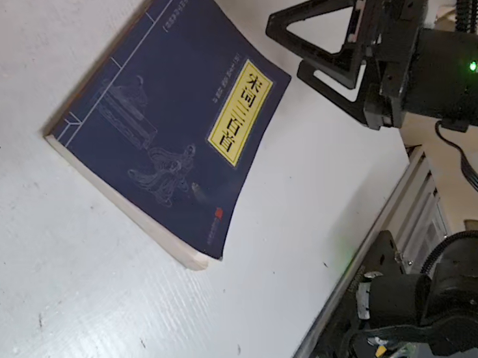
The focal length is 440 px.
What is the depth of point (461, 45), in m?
0.300
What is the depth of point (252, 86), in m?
0.365
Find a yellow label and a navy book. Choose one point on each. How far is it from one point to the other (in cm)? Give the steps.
Yellow label: at (252, 86), depth ≈ 36.7 cm
Navy book: at (162, 127), depth ≈ 29.5 cm
Gap in the image plane ≈ 7.8 cm
Depth gap = 36.7 - 29.5 = 7.2 cm
Total distance = sqrt(gap in the image plane^2 + depth gap^2) = sqrt(7.8^2 + 7.2^2) = 10.6 cm
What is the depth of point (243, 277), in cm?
34.4
